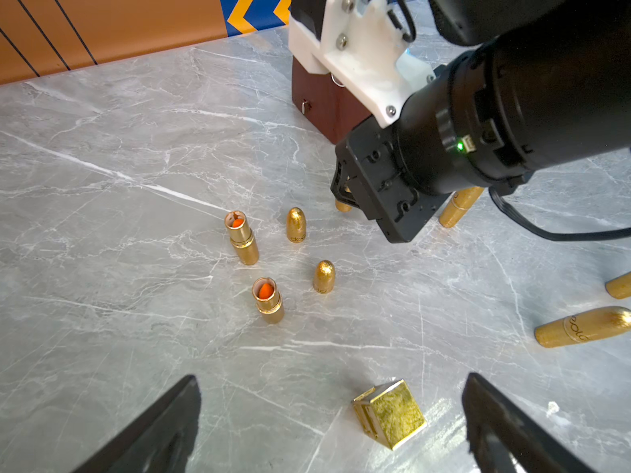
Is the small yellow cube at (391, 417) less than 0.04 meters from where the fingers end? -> No
